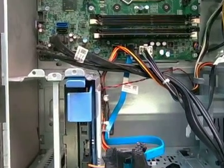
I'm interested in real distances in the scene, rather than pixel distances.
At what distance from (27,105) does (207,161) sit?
264 millimetres

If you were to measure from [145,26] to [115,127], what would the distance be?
166 mm

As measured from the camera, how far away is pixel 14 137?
255 millimetres

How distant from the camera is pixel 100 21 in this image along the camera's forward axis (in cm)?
32.1

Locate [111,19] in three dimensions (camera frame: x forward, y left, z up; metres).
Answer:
(0.323, 0.001, 0.095)

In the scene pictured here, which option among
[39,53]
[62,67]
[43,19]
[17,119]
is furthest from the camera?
[62,67]

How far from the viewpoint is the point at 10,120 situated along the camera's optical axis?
0.817 ft

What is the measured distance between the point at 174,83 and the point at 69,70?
148 millimetres

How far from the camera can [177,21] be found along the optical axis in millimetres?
327

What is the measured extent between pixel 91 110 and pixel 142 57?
0.140 m

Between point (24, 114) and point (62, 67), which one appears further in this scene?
point (62, 67)

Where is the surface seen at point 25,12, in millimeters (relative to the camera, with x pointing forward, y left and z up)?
(288, 115, 95)

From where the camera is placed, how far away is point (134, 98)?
14.22 inches

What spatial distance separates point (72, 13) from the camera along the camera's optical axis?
33.0cm

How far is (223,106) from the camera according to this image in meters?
0.350

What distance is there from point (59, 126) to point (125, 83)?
0.113 m

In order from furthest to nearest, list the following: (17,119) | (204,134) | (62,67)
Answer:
(62,67) → (17,119) → (204,134)

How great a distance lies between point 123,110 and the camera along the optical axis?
36.3 centimetres

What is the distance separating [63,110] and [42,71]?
0.042m

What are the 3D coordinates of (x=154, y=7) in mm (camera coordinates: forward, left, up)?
(332, -65, 116)

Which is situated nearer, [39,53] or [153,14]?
[39,53]

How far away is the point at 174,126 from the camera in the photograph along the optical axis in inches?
14.36

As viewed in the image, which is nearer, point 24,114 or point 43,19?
point 24,114
